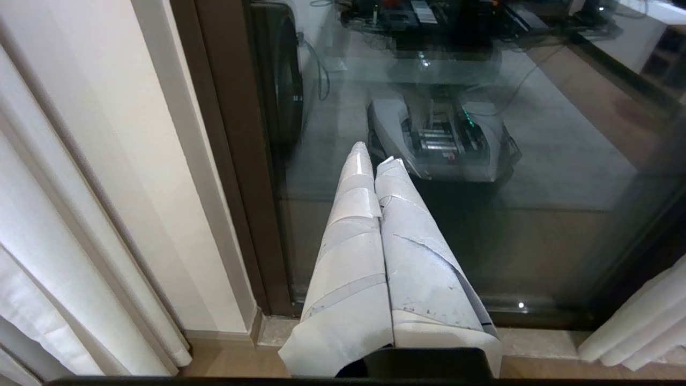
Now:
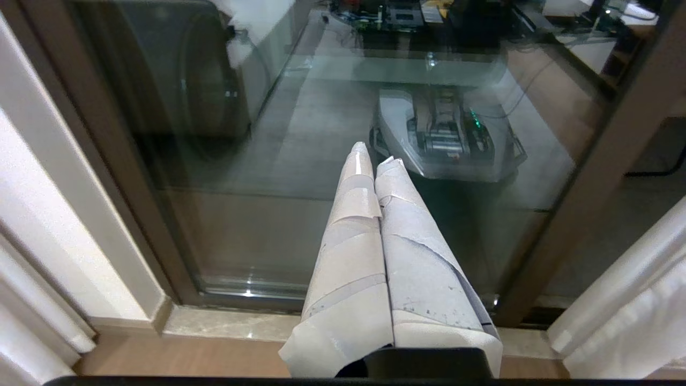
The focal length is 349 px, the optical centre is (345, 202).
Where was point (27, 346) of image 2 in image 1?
[144, 361]
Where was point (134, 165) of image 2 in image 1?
[264, 176]
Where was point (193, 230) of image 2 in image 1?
[298, 239]
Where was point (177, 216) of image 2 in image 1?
[286, 225]
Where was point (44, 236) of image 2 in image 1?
[171, 249]
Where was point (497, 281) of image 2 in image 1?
[589, 280]
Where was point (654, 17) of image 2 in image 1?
out of view
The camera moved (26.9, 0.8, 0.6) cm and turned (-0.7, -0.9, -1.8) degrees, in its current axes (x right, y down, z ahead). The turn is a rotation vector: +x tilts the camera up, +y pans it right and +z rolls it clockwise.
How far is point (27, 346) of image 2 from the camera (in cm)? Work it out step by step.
Match in image 1: (144, 361)
Lens distortion: small
Without the rotation = (144, 361) rotated by (0.7, 0.9, 1.8) degrees = (148, 348)
Disparity in x = 148 - 27 = 121 px
Pixels from centre = 148 - 345 = -197 px
Depth = (focal length * move right - pixels from centre * move ahead) / disparity = (349 * 26.9 - (-197) * 0.6) / 121 = (9388.1 - (-118.2)) / 121 = 9506.3 / 121 = 78.6 cm
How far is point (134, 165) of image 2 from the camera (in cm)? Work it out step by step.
Match in image 1: (264, 176)
Lens distortion: small
Without the rotation = (264, 176) rotated by (0.7, 0.9, 1.8) degrees = (271, 169)
Disparity in x = 271 - 134 = 137 px
Pixels from centre = 271 - 345 = -74 px
Depth = (focal length * move right - pixels from centre * move ahead) / disparity = (349 * 26.9 - (-74) * 0.6) / 137 = (9388.1 - (-44.4)) / 137 = 9432.5 / 137 = 68.9 cm
